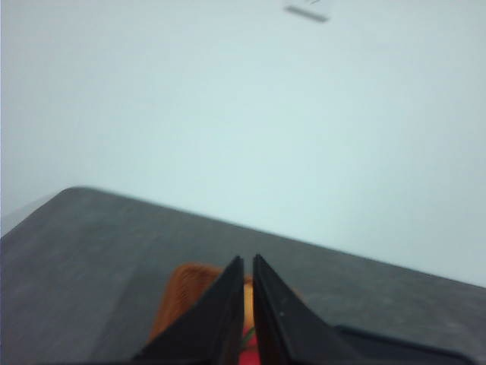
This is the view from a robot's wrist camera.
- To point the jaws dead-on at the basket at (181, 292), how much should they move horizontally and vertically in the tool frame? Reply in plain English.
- 9.4cm left and 23.8cm down to line up with the basket at (181, 292).
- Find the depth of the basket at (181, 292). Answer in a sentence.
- I'd say 47.8cm.
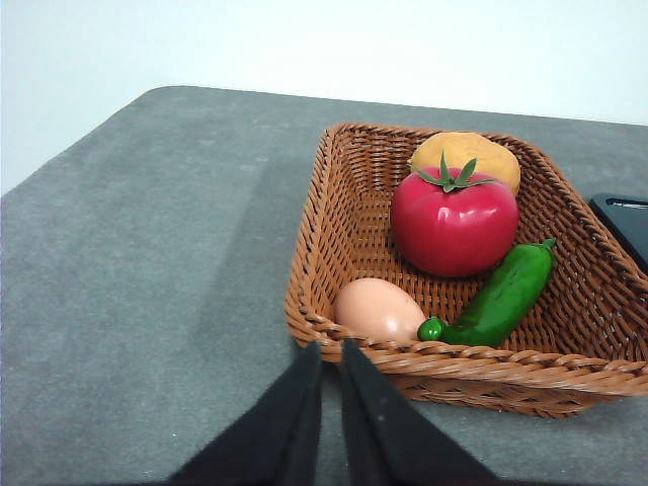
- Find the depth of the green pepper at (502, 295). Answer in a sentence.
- I'd say 28.4cm.
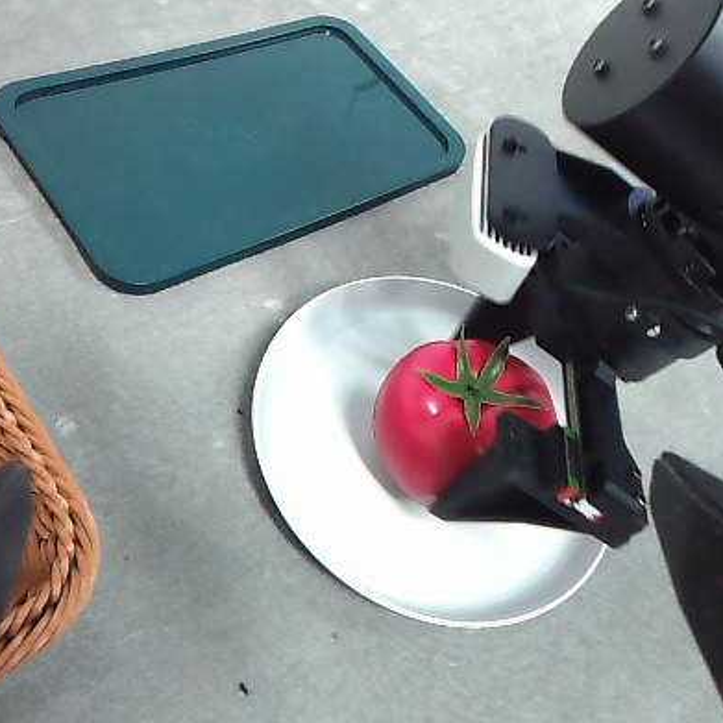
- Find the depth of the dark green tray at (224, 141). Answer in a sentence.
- I'd say 52.8cm.
